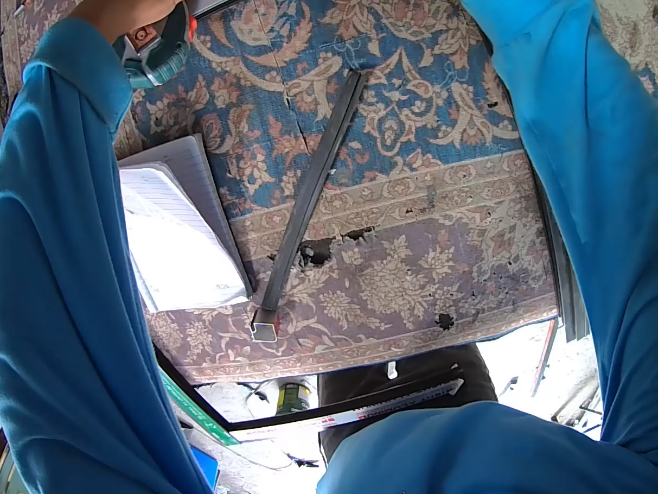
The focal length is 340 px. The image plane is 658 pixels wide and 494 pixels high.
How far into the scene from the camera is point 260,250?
0.36 meters

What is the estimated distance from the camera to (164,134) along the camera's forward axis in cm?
30.1

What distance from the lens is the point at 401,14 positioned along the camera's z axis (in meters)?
0.24

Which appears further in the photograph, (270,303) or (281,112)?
(270,303)

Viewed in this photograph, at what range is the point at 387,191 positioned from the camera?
0.33 meters

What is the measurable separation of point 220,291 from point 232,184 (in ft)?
0.41

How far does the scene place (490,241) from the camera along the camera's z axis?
0.34m

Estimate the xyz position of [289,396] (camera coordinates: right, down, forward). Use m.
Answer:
(-0.203, 0.713, 1.493)

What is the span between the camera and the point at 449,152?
0.30 metres

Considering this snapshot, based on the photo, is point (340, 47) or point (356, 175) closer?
point (340, 47)

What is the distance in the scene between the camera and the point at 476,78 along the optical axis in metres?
0.26

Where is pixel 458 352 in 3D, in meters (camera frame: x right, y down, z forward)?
(0.217, 0.184, 0.524)

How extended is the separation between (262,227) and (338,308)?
0.13 metres

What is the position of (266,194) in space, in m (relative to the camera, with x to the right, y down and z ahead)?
(-0.063, -0.052, 0.330)

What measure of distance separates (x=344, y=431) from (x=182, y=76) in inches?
22.47

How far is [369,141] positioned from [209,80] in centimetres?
16.6

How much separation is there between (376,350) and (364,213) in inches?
7.67

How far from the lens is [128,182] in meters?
0.29

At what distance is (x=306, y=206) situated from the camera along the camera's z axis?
32.8cm

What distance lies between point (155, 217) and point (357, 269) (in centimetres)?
21.6

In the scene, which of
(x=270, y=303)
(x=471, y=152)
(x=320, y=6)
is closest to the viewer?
(x=320, y=6)

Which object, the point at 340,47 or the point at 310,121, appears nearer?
the point at 340,47

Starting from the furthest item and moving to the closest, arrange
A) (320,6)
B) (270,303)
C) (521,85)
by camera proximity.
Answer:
(270,303) > (320,6) > (521,85)
